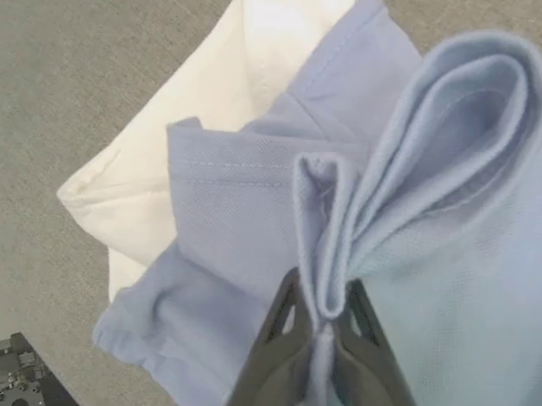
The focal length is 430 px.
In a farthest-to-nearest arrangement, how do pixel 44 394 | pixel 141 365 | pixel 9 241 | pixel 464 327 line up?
pixel 44 394 > pixel 9 241 > pixel 141 365 > pixel 464 327

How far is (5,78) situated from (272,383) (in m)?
0.27

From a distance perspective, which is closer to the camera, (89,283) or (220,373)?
(220,373)

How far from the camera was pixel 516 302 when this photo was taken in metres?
0.13

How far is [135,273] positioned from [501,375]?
6.42 inches

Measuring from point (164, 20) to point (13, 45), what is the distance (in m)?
0.10

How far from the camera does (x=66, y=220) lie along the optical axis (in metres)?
0.23

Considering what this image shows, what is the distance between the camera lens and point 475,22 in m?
0.18

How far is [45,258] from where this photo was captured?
0.24 meters

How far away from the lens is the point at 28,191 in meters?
0.25

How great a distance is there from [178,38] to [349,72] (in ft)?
0.35

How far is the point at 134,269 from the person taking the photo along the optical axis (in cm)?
21.0

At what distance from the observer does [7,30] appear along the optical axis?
273 mm

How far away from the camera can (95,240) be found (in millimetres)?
224

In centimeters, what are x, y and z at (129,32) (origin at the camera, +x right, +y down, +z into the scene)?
(-7.4, -9.0, 23.9)

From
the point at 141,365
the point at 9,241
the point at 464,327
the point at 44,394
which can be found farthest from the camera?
the point at 44,394

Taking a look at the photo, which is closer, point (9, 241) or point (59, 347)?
point (59, 347)

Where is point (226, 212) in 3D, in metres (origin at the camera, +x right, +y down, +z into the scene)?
(-0.016, 0.004, 0.155)

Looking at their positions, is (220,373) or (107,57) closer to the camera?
(220,373)

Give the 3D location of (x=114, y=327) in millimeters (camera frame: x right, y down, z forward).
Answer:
(-67, 54, 185)

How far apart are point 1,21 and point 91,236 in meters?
0.15

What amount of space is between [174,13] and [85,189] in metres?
0.10

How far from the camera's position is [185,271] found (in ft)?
0.56
